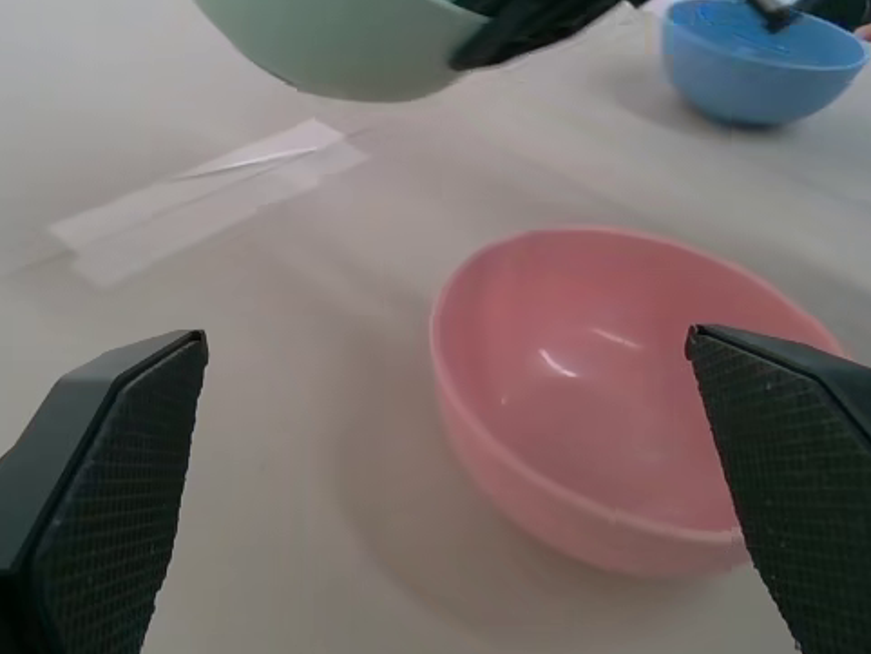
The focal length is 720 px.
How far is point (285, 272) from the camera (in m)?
0.34
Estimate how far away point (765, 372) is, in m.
0.08
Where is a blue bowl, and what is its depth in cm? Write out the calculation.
Location: (748, 76)
Opposite edges: (663, 45), (847, 87)
Size in pixels = √((847 - 663)² + (87 - 45)²) = 189 px
True size ≈ 11.8 cm
Depth = focal length · true size / size in pixels = 720 · 11.8 / 189 = 45.0 cm
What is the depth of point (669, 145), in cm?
47.4
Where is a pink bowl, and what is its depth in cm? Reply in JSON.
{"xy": [574, 417], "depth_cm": 26.4}
